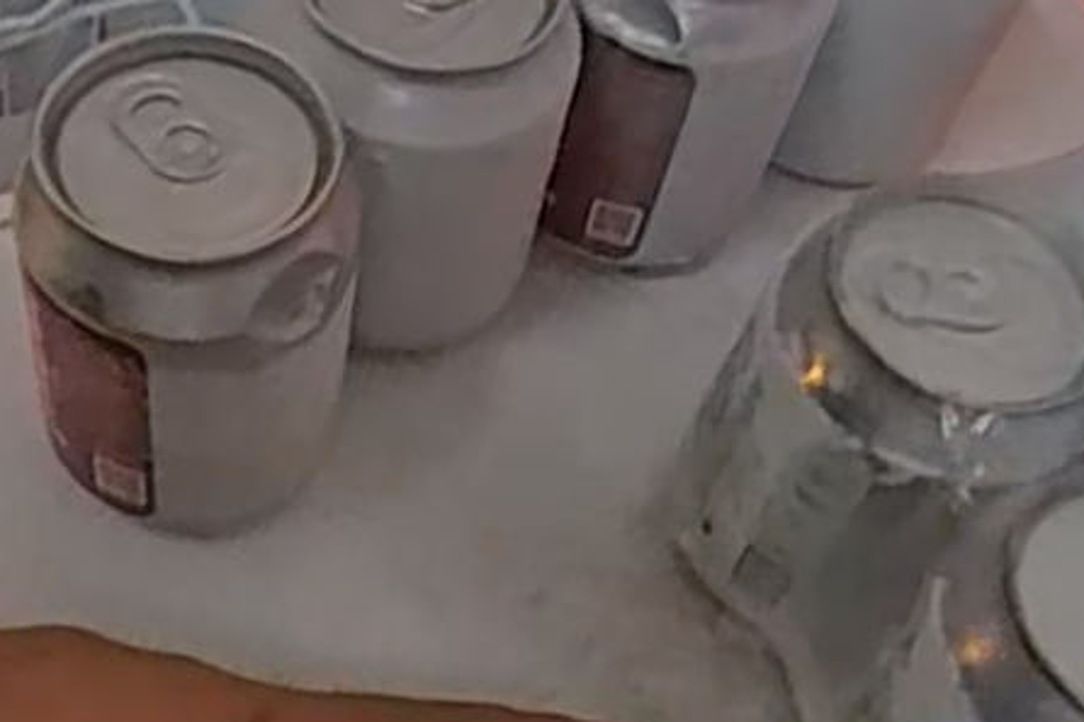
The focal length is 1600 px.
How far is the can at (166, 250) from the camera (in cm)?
32.9
